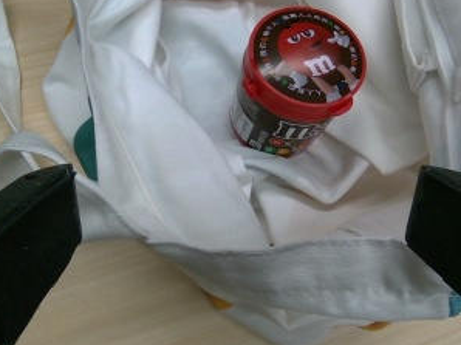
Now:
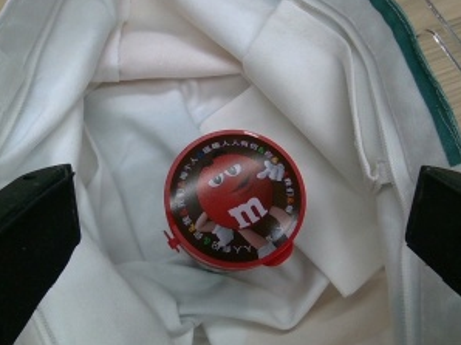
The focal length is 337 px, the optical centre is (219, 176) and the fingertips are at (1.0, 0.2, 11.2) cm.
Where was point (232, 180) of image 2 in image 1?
[307, 40]
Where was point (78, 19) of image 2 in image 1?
out of view
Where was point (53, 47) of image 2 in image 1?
out of view
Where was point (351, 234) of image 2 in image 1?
[390, 135]
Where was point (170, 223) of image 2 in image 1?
[253, 68]
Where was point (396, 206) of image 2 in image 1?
[439, 89]
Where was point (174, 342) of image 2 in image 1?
[240, 186]
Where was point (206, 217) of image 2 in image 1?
[285, 64]
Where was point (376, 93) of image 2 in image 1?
[424, 2]
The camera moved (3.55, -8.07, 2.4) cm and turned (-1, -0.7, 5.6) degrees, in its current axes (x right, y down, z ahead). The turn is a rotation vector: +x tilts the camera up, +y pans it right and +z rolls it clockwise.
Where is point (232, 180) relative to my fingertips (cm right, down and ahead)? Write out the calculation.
In image 1: (307, 40)
Lens distortion: small
Without the rotation = (307, 40) rotated by (1, 0.7, -5.6) degrees = (298, 24)
Shift in y = 24 - 180 = -156 px
Pixels from centre = 24 - 176 = -152 px
Depth = (focal length * move down - pixels from centre * move ahead) / shift = (337 * (-8.07) - (-152) * 2.4) / (-156) = (-2719.59 - (-364.8)) / (-156) = -2354.79 / (-156) = 15.1 cm
Right of the camera = (x - centre x) * depth / focal length = (232 - 219) * 15.1 / 337 = 0.6 cm
Down from the camera = (y - centre y) * depth / focal length = (180 - 176) * 15.1 / 337 = 0.2 cm
From the fingertips = (right, down, depth) - fingertips = (0.6, 0.2, 15.1) - (1.0, 0.2, 11.2) = (-0.4, 0.0, 3.9) cm
Would the fingertips close on that exact spot? no
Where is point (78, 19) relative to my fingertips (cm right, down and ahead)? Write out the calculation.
In image 1: out of view, so can't triangulate
Depth ≈ 20.6 cm
Right of the camera ≈ -8.8 cm
Down from the camera ≈ -9.7 cm
From the fingertips = (right, down, depth) - fingertips = (-8.8, -9.7, 20.6) - (1.0, 0.2, 11.2) = (-9.8, -9.9, 9.4) cm
Would the fingertips close on that exact spot? no
